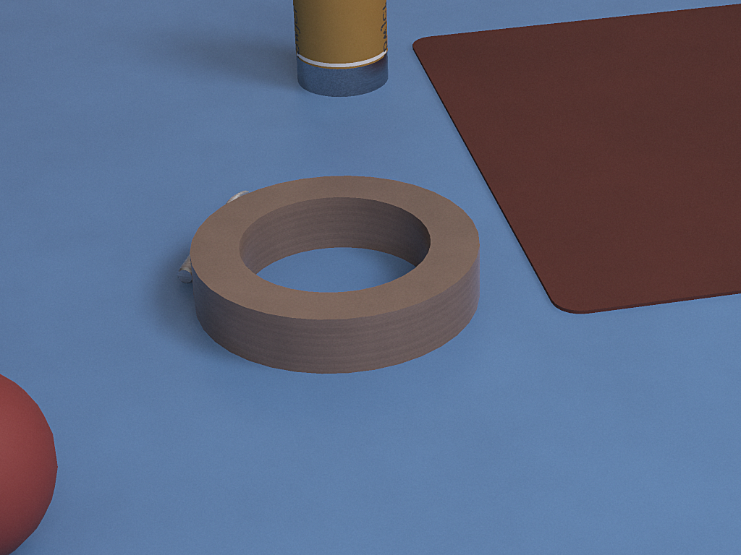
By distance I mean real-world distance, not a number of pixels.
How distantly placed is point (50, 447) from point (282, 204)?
0.653 ft

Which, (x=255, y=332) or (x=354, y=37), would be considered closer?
(x=255, y=332)

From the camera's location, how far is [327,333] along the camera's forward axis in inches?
25.54

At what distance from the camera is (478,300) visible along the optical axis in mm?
699

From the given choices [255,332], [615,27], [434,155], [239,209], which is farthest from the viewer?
[615,27]

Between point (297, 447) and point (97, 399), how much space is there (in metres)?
0.082

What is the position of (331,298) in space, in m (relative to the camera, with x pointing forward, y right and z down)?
(0.659, -0.015, 0.008)

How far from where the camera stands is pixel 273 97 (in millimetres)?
870

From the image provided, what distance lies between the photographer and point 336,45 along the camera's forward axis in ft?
2.802

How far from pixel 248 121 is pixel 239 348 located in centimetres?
20.7

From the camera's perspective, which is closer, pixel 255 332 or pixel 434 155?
pixel 255 332

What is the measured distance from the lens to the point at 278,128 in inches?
33.04

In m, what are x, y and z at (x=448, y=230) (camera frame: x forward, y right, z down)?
(0.700, 0.031, -0.019)

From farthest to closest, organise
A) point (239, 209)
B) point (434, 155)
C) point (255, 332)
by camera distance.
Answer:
1. point (434, 155)
2. point (239, 209)
3. point (255, 332)

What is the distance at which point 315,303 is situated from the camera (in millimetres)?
655

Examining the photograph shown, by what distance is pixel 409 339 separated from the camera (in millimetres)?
659

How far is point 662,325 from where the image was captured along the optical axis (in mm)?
680

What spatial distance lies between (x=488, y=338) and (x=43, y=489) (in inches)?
7.84

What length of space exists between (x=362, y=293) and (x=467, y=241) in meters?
0.056

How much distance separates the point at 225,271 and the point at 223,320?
0.021 m

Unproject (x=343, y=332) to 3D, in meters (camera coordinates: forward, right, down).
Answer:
(0.649, -0.010, 0.020)

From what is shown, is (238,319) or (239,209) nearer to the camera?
(238,319)

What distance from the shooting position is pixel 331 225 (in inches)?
28.90
